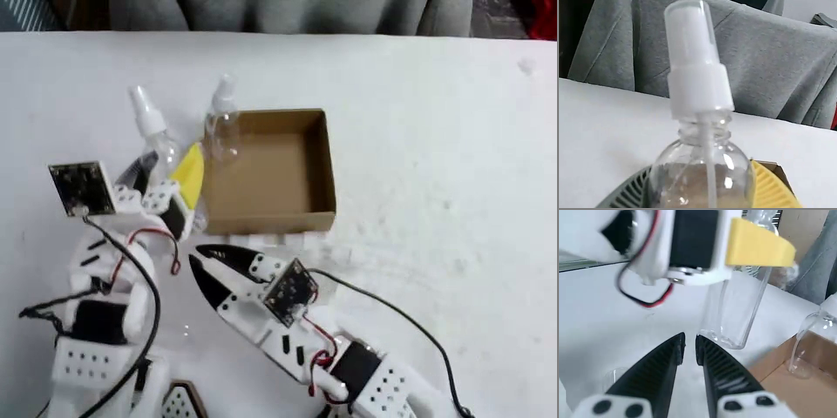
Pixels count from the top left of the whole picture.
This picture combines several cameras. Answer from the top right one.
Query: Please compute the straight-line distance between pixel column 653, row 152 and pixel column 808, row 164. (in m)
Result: approximately 0.269 metres
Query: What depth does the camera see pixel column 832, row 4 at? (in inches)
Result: approximately 66.3 inches
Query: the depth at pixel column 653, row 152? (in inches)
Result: approximately 14.3 inches
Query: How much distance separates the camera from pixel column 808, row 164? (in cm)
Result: approximately 44.6 centimetres
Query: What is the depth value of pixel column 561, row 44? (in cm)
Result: approximately 117.5 centimetres
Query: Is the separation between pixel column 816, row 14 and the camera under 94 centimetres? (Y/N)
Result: N
